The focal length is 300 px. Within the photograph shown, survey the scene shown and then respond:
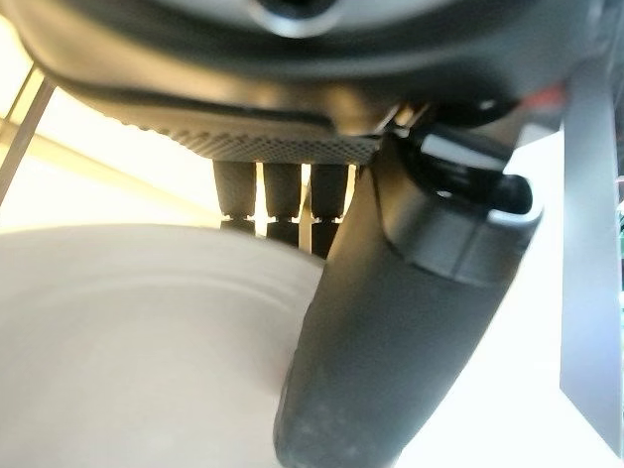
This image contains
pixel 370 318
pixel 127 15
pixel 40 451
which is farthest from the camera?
pixel 40 451

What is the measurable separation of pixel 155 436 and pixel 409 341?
0.384 feet

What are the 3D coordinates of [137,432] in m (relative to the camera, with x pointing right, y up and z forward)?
(-0.069, -0.079, 0.119)

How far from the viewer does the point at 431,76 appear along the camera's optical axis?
0.049 m

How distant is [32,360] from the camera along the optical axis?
0.116 m

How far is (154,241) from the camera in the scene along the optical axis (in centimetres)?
11.7

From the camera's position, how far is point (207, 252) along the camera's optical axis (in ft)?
0.391

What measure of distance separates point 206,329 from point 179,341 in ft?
0.041

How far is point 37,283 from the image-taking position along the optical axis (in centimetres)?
11.2

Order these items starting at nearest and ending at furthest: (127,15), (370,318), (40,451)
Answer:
1. (127,15)
2. (370,318)
3. (40,451)

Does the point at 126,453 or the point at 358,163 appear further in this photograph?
the point at 126,453

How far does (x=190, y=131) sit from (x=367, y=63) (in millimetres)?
38

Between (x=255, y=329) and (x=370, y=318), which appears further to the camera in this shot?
(x=255, y=329)

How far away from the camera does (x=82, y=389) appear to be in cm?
11.9

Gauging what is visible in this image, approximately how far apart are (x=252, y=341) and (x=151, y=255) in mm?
54

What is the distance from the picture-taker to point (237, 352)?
131 mm

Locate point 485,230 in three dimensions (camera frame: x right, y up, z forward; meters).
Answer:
(0.030, 0.001, 0.051)

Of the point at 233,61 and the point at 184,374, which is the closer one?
the point at 233,61

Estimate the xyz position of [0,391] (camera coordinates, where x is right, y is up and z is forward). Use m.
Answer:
(-0.112, -0.056, 0.108)

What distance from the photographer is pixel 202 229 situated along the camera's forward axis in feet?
0.382

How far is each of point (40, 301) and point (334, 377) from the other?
0.378ft

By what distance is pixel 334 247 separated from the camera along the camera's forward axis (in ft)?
0.228

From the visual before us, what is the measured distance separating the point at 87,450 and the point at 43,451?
0.050ft
